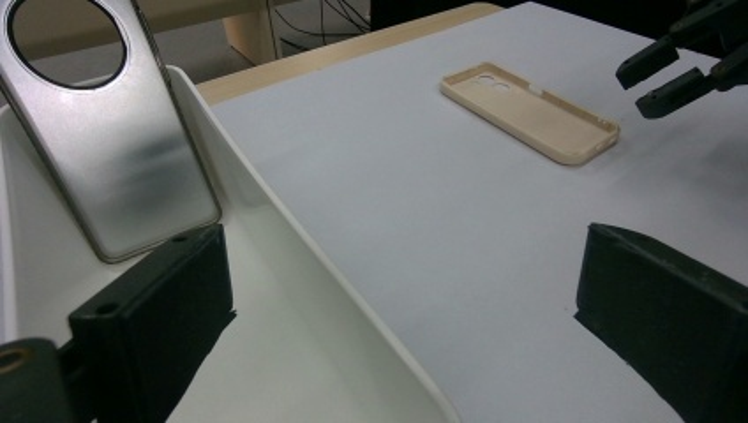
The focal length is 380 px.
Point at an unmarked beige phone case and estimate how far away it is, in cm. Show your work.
Location: (546, 122)
Edge pixels: (449, 76), (603, 150)
Size in pixels = sqrt((603 - 449)^2 + (150 - 76)^2) = 171 px
Physical size: about 17.2 cm
Distance = focal length * physical size / size in pixels = 380 * 17.2 / 171 = 38.2 cm
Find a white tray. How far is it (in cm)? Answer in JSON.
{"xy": [307, 363], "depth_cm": 20.4}
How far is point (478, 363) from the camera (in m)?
0.202
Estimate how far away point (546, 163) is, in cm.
32.5
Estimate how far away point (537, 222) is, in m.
0.276
